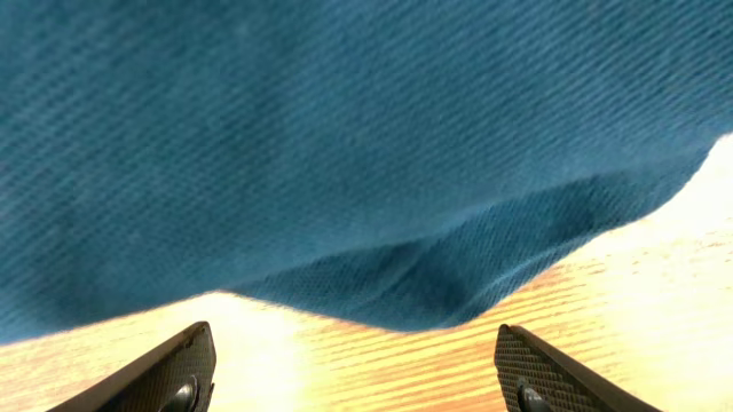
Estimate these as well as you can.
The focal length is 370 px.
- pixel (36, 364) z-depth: 115 millimetres
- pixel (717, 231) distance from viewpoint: 105 millimetres
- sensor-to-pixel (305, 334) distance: 119 millimetres
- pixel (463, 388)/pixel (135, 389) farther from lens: Pixel (463, 388)
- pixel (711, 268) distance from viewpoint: 115 millimetres
